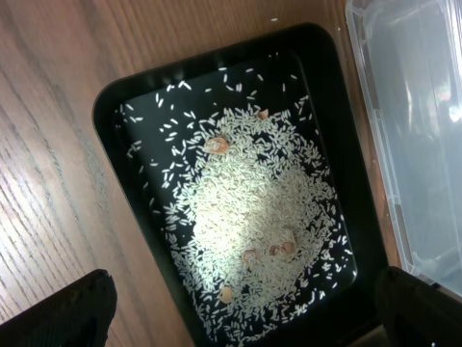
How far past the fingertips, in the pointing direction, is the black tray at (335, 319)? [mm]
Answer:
153
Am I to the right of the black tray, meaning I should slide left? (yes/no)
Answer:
no
